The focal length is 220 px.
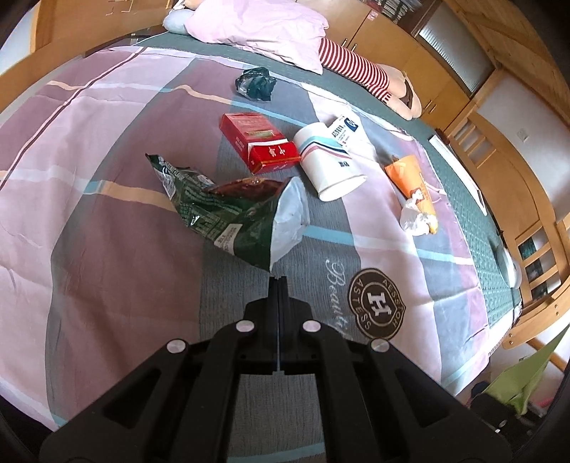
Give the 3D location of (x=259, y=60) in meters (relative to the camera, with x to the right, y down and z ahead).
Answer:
(-0.048, -0.494, 0.498)

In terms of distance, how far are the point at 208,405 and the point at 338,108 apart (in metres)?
0.554

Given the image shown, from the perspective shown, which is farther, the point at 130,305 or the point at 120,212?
the point at 120,212

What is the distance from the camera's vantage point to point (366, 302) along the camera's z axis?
19.6 cm

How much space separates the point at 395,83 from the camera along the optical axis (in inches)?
30.71

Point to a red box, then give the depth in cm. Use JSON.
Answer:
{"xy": [260, 141], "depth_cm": 22.5}

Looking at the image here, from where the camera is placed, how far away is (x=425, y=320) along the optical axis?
214 mm

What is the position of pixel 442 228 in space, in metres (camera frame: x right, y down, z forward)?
(0.349, -0.002, 0.362)

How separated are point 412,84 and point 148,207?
1665mm

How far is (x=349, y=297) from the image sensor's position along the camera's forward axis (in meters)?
0.191

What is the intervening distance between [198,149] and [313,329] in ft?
0.692

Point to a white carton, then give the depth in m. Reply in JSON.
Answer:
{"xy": [346, 128], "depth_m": 0.343}

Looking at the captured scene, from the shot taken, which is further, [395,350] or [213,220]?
[213,220]

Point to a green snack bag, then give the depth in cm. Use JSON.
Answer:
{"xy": [228, 213], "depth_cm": 11.5}

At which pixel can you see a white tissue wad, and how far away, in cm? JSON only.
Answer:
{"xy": [413, 219], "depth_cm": 26.8}

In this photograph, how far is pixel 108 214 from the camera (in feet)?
0.465

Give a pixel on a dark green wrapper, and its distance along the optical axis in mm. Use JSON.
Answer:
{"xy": [254, 83], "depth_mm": 285}

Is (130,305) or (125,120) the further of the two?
(125,120)

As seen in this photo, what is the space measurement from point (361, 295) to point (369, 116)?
550mm

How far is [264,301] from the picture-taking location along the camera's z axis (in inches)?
3.87

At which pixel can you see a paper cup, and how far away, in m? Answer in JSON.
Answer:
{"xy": [330, 165], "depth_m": 0.223}

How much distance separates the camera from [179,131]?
22.0cm

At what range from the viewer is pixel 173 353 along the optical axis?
0.201ft
